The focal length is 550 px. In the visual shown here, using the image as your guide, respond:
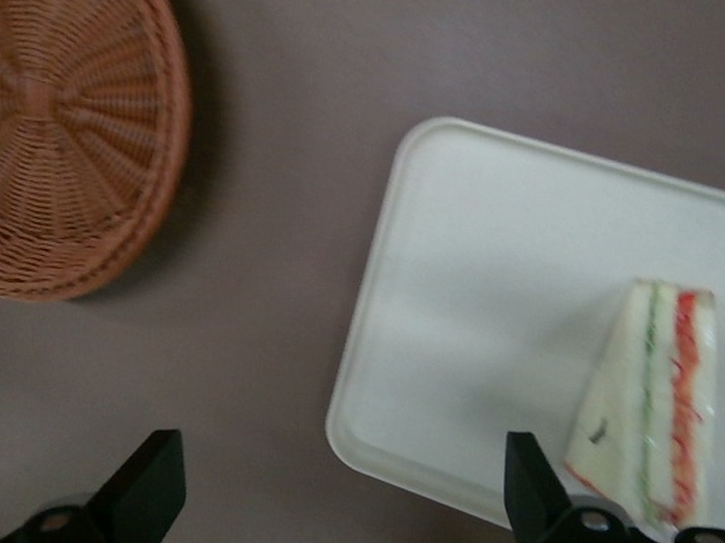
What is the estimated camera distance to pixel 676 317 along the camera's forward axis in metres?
0.324

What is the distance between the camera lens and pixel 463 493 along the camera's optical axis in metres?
0.403

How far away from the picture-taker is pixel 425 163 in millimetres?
365

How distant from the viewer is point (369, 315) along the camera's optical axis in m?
0.396

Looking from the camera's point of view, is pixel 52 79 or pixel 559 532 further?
pixel 52 79

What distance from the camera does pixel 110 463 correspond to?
493mm

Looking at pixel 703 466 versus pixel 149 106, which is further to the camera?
pixel 149 106

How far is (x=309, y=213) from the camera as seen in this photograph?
15.61 inches

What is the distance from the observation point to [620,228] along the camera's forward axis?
1.115 feet

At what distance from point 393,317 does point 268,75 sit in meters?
0.192

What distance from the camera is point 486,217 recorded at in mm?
361

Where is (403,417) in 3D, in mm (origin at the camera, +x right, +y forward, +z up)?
(31, 405, -108)

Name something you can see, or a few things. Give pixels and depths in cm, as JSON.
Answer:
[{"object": "reddish-brown wicker basket", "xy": [34, 103], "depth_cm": 43.0}, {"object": "sandwich", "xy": [646, 404], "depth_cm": 30.9}, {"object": "cream tray", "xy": [499, 272], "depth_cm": 36.6}]

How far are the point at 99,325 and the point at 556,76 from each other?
1.320 ft

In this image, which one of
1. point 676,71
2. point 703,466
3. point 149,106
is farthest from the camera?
point 149,106

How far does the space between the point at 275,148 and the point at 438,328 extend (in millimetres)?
173

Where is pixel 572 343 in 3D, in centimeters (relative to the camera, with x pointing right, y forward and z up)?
(14.2, 36.2, -4.9)

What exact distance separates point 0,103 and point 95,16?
11.3cm
